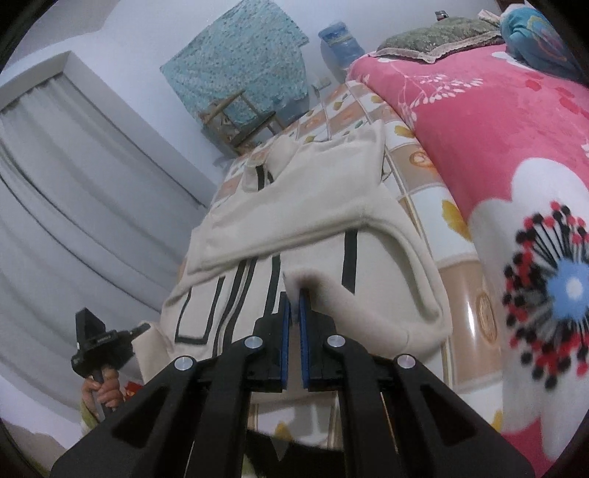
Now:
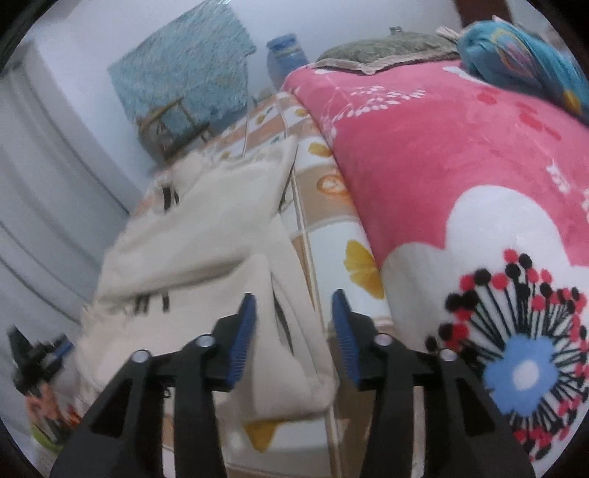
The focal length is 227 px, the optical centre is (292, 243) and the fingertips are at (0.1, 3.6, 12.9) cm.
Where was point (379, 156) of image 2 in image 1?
[456, 136]
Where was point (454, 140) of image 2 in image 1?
[511, 123]
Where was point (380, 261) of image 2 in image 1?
[466, 215]
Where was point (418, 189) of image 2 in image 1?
[489, 161]
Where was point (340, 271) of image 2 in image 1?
[440, 221]
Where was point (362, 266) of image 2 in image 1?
[454, 217]
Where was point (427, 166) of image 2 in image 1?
[493, 144]
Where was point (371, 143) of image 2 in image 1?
[448, 126]
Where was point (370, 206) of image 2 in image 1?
[454, 175]
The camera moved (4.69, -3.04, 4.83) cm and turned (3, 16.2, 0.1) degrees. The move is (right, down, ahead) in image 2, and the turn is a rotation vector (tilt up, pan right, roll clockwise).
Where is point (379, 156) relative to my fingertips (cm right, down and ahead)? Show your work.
Same point in image 1: (456, 136)
Lens distortion: too large to triangulate
Estimated depth ~ 19.1 cm
Right of the camera ~ 8.2 cm
Down from the camera ~ -8.2 cm
From the fingertips = (right, down, depth) - fingertips = (8.2, -8.2, 19.1) - (0.1, 3.6, 12.9) = (8.1, -11.8, 6.2) cm
Between the fingers? no
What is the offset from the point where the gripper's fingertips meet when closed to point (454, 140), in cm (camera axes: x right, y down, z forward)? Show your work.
Same point in image 1: (511, 123)
Lens distortion: too large to triangulate
Estimated depth ~ 15.3 cm
Right of the camera ~ 14.9 cm
Down from the camera ~ -9.4 cm
From the fingertips = (right, down, depth) - fingertips = (14.9, -9.4, 15.3) - (0.1, 3.6, 12.9) = (14.8, -13.0, 2.4) cm
Between the fingers? no
